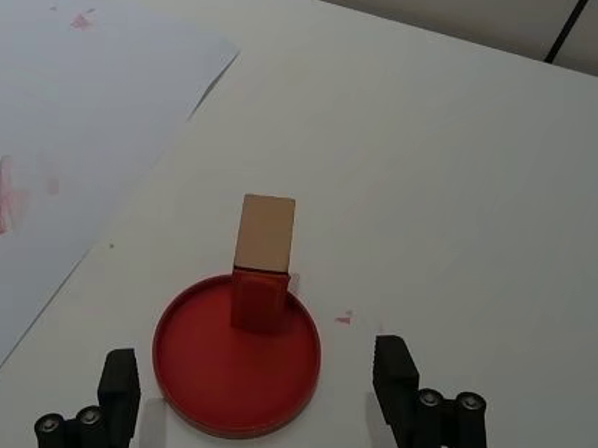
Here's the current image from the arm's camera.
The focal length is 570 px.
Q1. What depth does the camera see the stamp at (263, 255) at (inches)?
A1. Around 7.8 in.

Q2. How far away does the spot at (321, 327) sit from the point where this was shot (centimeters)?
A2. It's 24.1 cm away.

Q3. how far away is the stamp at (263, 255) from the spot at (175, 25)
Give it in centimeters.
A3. Approximately 19.9 cm.

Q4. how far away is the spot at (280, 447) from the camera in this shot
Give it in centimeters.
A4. About 20.9 cm.

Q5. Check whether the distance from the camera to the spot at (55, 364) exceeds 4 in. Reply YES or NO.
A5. YES

